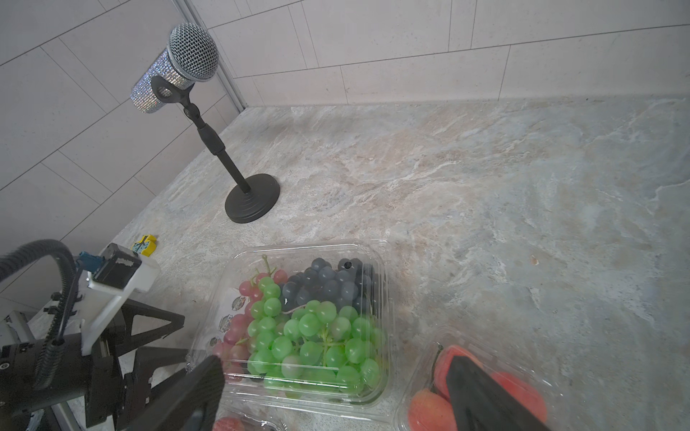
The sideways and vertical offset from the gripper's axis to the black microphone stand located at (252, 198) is 0.160 m to the left and 0.069 m down.
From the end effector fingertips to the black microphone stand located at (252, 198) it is 0.411 m.
